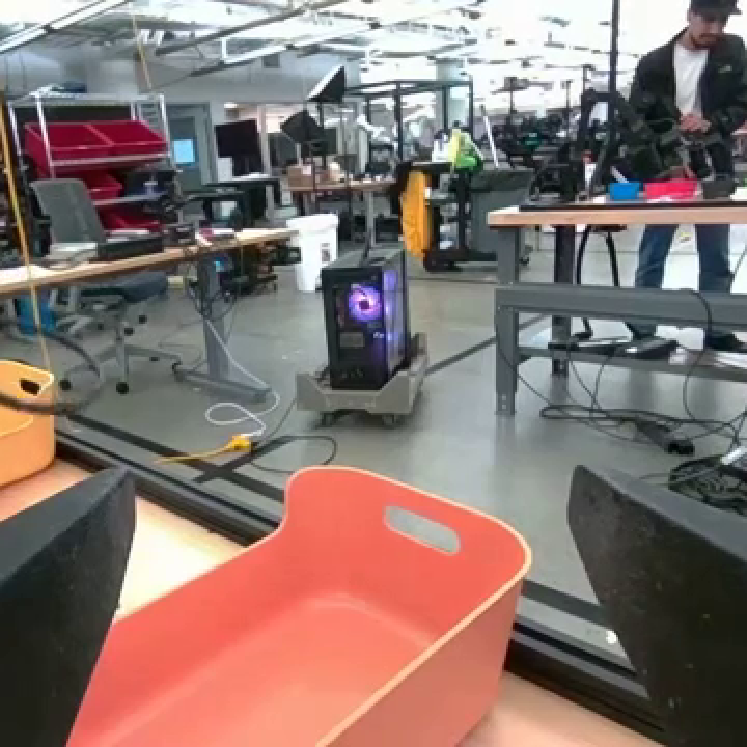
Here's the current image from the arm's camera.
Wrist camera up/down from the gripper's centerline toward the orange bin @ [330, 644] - Down
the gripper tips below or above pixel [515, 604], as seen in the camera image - Above
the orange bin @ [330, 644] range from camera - 0.349 meters
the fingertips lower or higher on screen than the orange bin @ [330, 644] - Higher
